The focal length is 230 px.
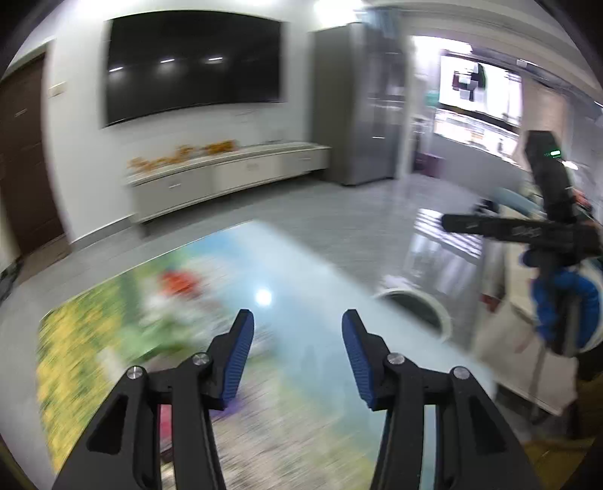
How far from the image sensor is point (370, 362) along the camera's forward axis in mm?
78

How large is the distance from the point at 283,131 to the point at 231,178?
852mm

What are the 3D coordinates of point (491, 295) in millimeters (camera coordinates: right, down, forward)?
(910, 195, 797)

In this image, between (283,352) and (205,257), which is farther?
(205,257)

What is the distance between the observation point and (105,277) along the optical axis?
100.8cm

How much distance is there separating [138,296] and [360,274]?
3.334ft

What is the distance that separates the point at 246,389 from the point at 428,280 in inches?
46.36

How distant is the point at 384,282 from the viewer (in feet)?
3.62

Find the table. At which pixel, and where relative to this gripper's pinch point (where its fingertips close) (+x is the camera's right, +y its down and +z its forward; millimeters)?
(301,286), offset (6, 18, 248)

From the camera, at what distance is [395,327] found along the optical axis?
30.8 centimetres

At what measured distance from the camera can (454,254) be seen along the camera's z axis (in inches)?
52.94

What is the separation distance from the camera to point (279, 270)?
409 mm

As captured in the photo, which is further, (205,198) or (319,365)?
(205,198)

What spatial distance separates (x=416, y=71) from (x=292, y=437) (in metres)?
3.29

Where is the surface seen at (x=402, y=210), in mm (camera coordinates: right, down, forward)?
(914, -379, 1869)

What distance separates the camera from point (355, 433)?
18.7 centimetres

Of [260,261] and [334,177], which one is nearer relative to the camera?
[260,261]

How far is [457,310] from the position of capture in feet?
3.05
